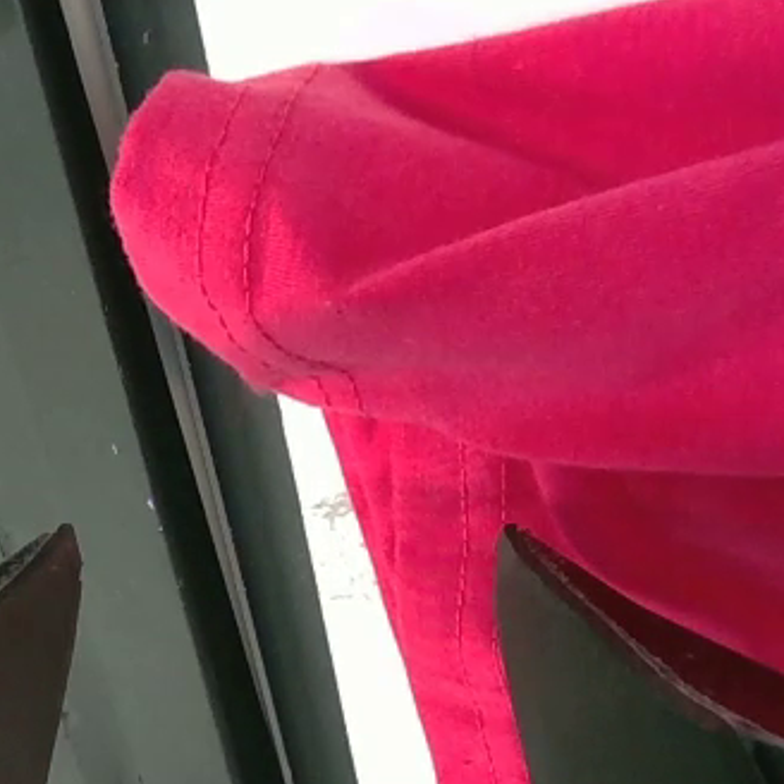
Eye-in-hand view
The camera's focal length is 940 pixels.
To center on the red cloth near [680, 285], the arm must translate right.
Measured from the camera, the red cloth is 10 cm away.
